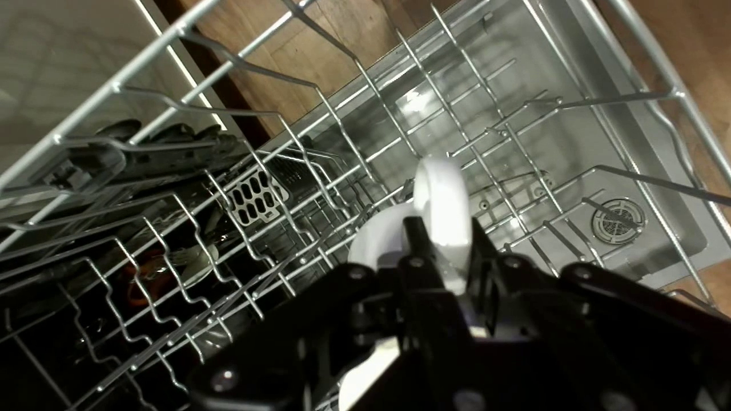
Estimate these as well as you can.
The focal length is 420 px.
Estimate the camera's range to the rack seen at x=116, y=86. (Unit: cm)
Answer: Maybe 18.6cm.
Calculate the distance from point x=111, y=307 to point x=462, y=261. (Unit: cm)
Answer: 39.6cm or so.
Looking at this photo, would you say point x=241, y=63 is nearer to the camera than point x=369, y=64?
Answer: yes
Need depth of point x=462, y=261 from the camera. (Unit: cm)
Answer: Maybe 15.1cm.
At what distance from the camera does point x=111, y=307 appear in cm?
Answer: Maybe 41.3cm.
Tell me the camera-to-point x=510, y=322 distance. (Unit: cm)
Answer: The depth is 11.6cm.
